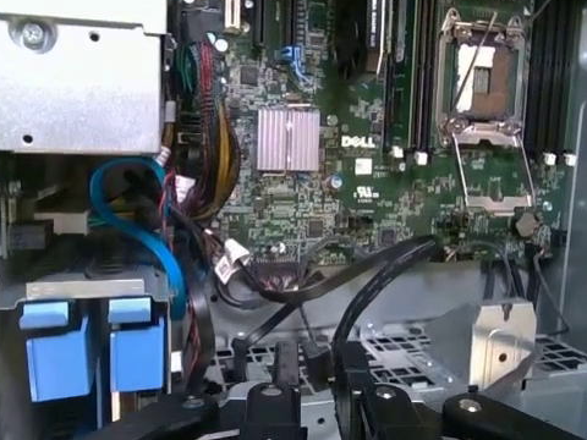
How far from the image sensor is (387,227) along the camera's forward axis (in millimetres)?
371

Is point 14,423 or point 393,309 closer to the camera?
point 14,423

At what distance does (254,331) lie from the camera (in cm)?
34.8

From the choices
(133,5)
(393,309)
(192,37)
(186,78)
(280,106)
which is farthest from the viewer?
(393,309)

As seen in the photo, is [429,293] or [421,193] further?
[429,293]

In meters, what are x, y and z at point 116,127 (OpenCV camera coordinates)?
(-0.064, -0.033, 0.173)

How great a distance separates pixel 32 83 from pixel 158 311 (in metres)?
0.10

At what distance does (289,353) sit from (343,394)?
0.087ft

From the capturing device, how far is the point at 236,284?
0.34 m

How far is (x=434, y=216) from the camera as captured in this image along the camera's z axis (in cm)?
38.2

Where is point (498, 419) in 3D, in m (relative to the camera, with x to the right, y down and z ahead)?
(0.045, 0.044, 0.107)

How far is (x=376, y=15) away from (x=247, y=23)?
0.09 m

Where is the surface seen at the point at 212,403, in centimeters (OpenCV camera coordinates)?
(-1.9, 4.2, 11.1)

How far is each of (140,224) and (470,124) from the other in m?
0.26

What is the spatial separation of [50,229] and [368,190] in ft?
0.74

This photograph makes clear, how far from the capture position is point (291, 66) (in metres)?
0.33

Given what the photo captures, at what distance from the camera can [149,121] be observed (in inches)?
6.91

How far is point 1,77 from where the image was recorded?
160 mm

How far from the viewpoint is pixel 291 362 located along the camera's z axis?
153 mm

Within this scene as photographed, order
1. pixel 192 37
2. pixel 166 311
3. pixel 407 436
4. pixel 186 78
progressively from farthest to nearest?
1. pixel 186 78
2. pixel 192 37
3. pixel 166 311
4. pixel 407 436

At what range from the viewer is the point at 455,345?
32.6 centimetres

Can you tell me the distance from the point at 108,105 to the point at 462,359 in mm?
265

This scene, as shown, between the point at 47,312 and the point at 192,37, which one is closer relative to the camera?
the point at 47,312
